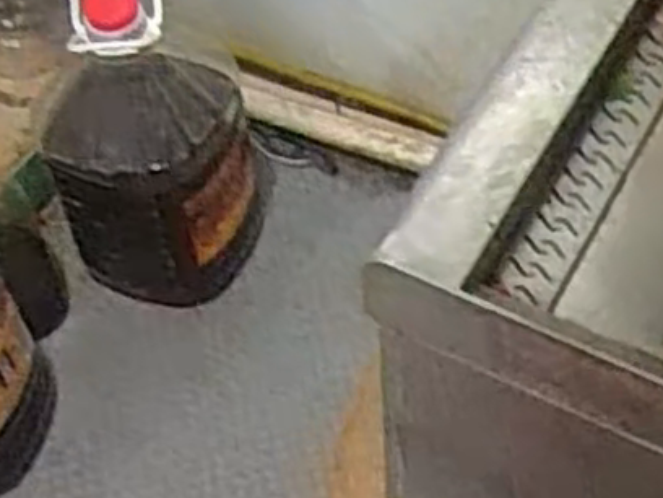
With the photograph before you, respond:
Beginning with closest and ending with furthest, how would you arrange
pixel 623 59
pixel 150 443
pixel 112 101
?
1. pixel 623 59
2. pixel 112 101
3. pixel 150 443

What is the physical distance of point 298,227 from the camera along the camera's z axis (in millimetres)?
1878

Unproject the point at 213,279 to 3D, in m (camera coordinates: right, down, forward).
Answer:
(-0.185, 0.048, 1.842)

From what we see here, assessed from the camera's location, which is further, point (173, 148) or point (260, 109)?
point (260, 109)

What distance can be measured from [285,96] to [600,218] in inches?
45.10

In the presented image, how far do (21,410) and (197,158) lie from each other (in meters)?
0.42

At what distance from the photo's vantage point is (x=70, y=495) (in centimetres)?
161.5

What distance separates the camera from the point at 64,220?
1710 mm

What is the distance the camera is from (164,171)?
1519 millimetres

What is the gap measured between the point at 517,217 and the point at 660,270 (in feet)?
0.40

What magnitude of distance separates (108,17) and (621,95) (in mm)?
775

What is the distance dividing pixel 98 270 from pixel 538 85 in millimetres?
1012

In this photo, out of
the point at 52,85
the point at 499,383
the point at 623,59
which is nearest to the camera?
the point at 499,383

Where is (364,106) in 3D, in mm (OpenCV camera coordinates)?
(57, -240, 1986)

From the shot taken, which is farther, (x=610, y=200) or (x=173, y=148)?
(x=173, y=148)

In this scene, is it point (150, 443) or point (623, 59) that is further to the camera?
point (150, 443)

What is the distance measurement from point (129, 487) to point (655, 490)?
952mm

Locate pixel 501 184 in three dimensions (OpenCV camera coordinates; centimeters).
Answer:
(12.8, -4.8, 87.6)

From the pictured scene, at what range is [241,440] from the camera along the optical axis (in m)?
1.70

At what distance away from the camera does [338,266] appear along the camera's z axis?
1821 millimetres

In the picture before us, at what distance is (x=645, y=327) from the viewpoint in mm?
876

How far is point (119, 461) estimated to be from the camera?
1666 millimetres

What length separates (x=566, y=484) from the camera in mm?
930
